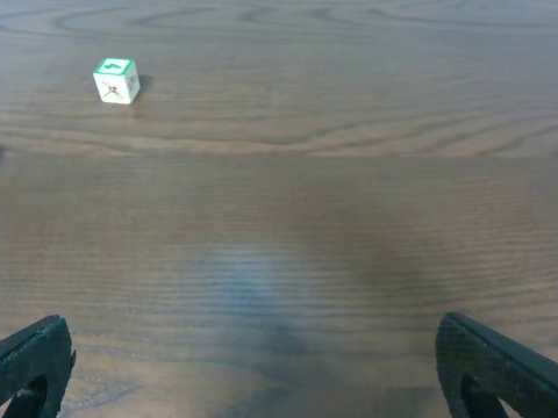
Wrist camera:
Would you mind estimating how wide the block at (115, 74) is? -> 1.5 inches
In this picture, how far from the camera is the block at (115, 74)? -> 13.1 inches
